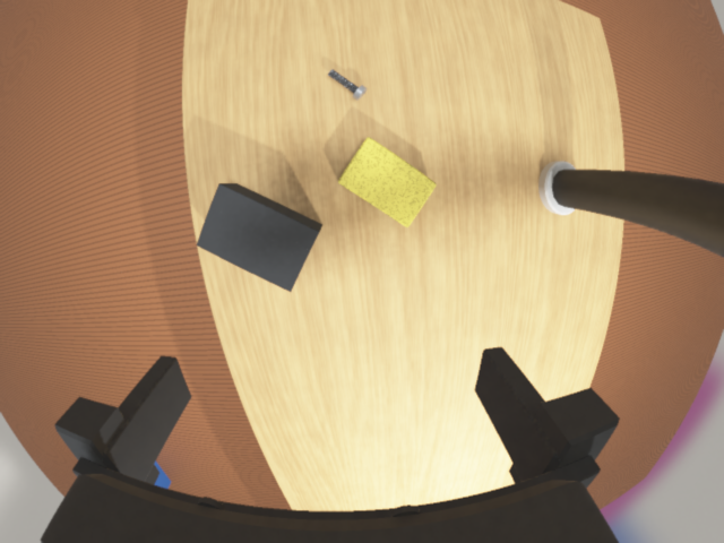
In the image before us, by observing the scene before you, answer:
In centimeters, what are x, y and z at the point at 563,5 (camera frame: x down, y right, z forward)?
(-51.7, 39.2, 30.7)

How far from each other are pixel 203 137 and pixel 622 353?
2286 millimetres

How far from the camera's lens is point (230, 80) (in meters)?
0.335

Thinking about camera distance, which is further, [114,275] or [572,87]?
[114,275]

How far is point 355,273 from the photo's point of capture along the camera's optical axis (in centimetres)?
42.8

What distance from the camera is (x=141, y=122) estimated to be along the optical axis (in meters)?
0.835

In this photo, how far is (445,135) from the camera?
38.0cm

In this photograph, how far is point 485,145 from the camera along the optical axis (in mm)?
387

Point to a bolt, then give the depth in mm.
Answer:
[348, 85], 339 mm

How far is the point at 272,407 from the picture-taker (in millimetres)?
489

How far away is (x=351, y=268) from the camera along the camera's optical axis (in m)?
0.426

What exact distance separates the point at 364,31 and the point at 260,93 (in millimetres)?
176

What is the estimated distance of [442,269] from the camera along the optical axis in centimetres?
43.6

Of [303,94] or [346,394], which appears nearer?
[303,94]

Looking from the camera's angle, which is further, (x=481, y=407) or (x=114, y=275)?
(x=114, y=275)

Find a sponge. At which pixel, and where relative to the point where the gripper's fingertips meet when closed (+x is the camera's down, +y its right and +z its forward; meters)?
(387, 182), offset (-0.149, 0.044, 0.272)

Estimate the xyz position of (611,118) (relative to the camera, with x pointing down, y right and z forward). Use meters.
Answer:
(-0.300, 0.488, 0.377)

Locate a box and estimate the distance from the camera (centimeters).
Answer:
(258,234), 33.5 centimeters

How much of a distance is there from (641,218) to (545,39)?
368 mm

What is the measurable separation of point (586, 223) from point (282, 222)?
518 mm
